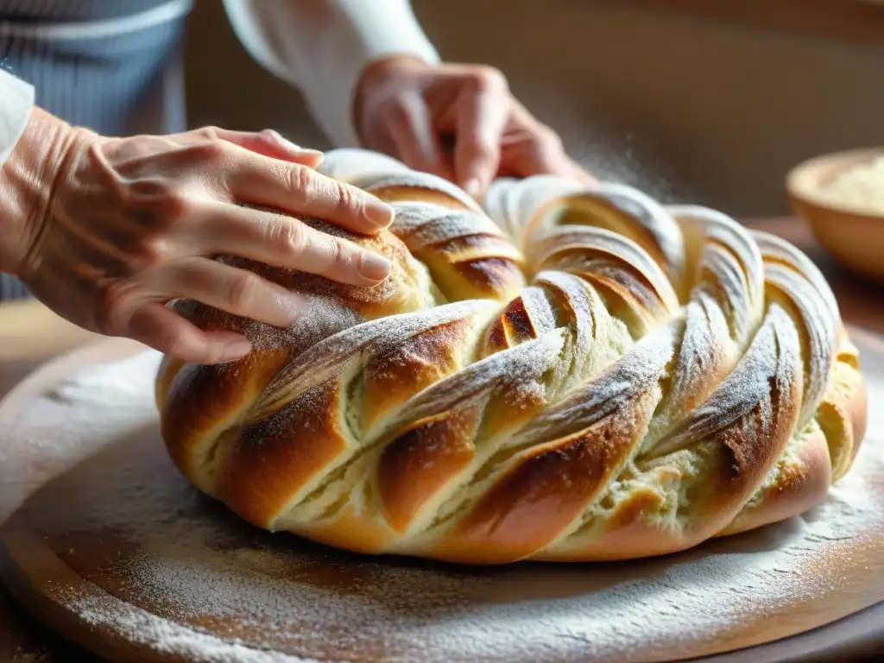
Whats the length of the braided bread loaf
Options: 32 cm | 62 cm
32 cm
